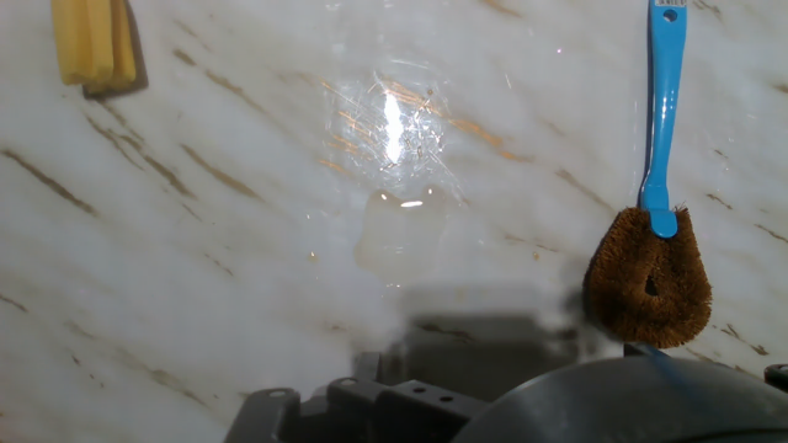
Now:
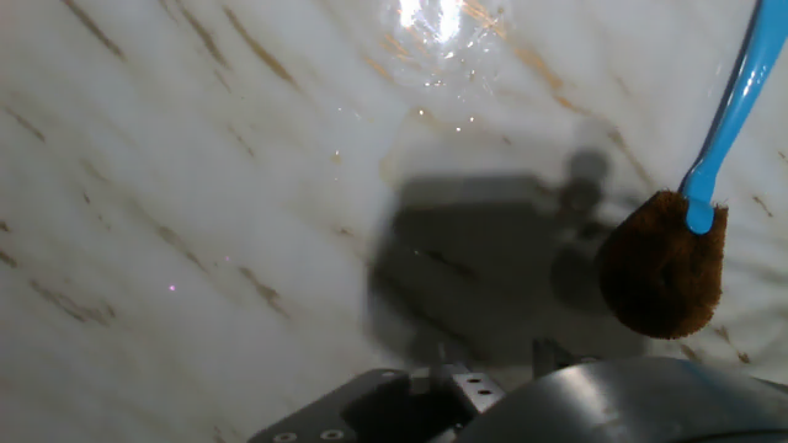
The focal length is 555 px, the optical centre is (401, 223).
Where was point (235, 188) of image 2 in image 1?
[221, 311]
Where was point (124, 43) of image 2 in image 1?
[94, 201]
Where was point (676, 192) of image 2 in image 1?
[635, 207]
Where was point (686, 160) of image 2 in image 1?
[634, 180]
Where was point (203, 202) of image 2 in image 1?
[192, 333]
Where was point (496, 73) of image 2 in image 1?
[440, 144]
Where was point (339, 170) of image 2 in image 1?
[318, 268]
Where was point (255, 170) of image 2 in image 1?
[237, 288]
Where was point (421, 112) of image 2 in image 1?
[383, 196]
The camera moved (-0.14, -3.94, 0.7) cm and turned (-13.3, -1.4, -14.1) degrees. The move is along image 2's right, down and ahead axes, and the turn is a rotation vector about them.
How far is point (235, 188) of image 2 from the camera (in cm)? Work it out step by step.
In image 1: (221, 311)
Lens distortion: small
With the camera's turn undone = (221, 311) rotated by (13.3, 1.4, 14.1) degrees = (236, 138)
Disparity in y = 138 - 188 = -50 px
Pixels from centre = 138 - 223 = -85 px
Depth = (focal length * move down - pixels from centre * move ahead) / disparity = (555 * (-3.94) - (-85) * 0.7) / (-50) = (-2186.7 - (-59.5)) / (-50) = -2127.2 / (-50) = 42.5 cm
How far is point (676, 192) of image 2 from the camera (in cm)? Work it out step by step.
In image 1: (635, 207)
Lens distortion: small
With the camera's turn undone = (635, 207) rotated by (13.3, 1.4, 14.1) degrees = (669, 138)
Disparity in y = 138 - 192 = -54 px
Pixels from centre = 138 - 223 = -85 px
Depth = (focal length * move down - pixels from centre * move ahead) / disparity = (555 * (-3.94) - (-85) * 0.7) / (-54) = (-2186.7 - (-59.5)) / (-54) = -2127.2 / (-54) = 39.4 cm
